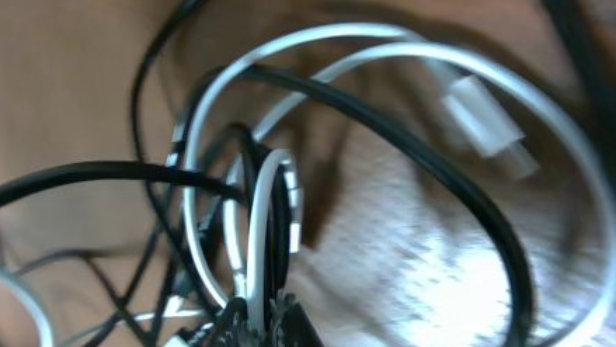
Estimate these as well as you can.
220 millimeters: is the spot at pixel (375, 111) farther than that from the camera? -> no
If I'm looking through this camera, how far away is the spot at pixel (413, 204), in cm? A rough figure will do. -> Approximately 12 centimeters.
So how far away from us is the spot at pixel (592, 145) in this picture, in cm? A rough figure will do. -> 9 centimeters from the camera.
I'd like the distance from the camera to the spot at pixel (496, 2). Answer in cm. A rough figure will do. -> The camera is 10 centimeters from the spot at pixel (496, 2).
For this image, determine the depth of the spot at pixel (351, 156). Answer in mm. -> That's 128 millimeters.
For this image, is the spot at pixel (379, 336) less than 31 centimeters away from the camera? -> yes
